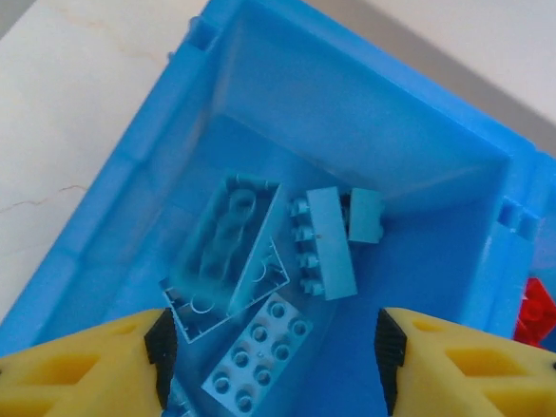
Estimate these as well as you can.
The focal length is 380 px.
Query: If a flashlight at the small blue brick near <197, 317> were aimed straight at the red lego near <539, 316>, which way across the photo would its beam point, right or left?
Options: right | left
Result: right
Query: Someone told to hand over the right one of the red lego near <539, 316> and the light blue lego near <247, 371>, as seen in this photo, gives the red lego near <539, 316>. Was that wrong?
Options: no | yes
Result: no
